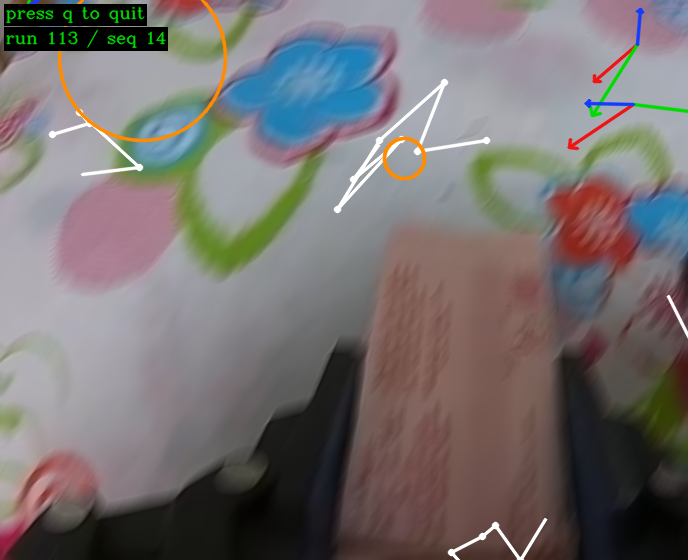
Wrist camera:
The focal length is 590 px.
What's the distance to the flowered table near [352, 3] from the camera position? Maybe 29.9 cm.
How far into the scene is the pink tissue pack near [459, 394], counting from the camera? Maybe 10.6 cm.
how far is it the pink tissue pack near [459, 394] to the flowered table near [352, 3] I get 25.9 cm.
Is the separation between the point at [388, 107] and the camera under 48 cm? yes
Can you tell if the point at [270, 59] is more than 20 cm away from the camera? yes
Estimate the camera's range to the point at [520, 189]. I'd estimate 20.0 cm.
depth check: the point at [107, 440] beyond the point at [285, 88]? no
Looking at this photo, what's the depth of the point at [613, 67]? Roughly 23.4 cm from the viewpoint.
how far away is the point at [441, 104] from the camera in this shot It's roughly 23.4 cm from the lens.
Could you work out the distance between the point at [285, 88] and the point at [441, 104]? 7.2 cm or so.
